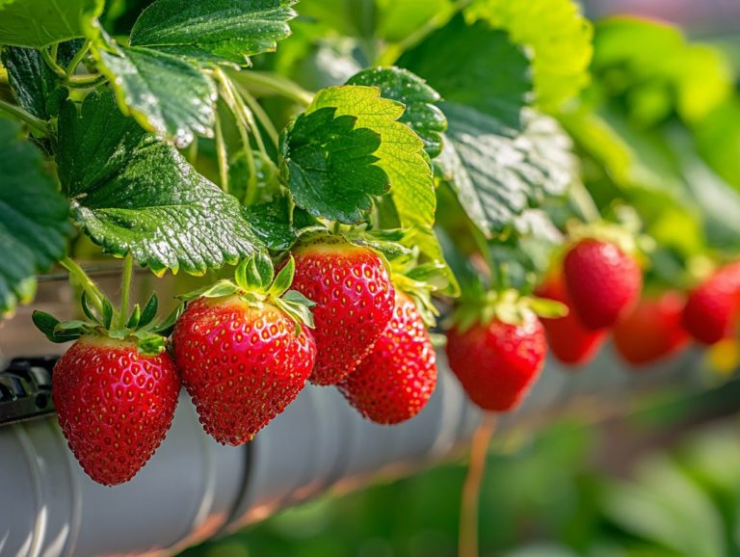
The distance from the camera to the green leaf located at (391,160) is 397 millimetres.
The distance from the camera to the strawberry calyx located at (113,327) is 387 millimetres.
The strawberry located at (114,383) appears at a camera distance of 376 millimetres.
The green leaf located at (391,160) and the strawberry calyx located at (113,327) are 86 millimetres apart.
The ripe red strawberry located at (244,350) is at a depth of 380 millimetres.
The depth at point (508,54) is 483 millimetres.
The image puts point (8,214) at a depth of 338 millimetres.
